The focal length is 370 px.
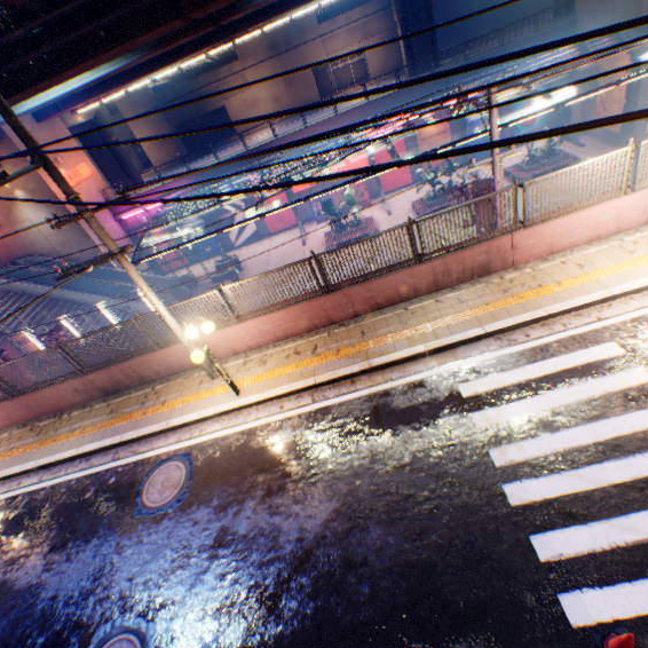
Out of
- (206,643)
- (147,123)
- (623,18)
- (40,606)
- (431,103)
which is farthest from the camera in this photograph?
(147,123)

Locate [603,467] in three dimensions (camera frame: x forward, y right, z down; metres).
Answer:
(5.69, 4.41, 2.26)

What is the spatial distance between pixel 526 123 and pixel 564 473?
31.5m

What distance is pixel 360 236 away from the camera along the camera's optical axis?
26.1 meters

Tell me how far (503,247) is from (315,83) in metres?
44.1

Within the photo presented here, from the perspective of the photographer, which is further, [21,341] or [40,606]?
[21,341]

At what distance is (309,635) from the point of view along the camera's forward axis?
5.43m

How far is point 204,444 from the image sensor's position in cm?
898

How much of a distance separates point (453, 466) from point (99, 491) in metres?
8.29

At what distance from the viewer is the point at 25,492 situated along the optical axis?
32.5 ft

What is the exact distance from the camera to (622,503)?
5.28 meters

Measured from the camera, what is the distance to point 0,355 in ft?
46.4

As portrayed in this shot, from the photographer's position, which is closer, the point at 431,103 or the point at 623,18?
the point at 431,103

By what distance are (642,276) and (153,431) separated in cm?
1221

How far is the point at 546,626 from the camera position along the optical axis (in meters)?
4.63

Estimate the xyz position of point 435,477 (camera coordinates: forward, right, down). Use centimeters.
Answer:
(648, 199, 273)

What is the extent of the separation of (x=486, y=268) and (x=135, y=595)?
34.1 feet

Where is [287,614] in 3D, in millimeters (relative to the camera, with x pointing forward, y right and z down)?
(5732, -551, 4494)

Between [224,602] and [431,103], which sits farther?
[224,602]

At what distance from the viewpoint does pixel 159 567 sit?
23.1ft

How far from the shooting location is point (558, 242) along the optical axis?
9191 millimetres

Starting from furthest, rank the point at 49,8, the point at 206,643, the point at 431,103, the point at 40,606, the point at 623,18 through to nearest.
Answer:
the point at 623,18
the point at 49,8
the point at 40,606
the point at 206,643
the point at 431,103

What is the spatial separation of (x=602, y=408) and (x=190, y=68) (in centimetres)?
5142
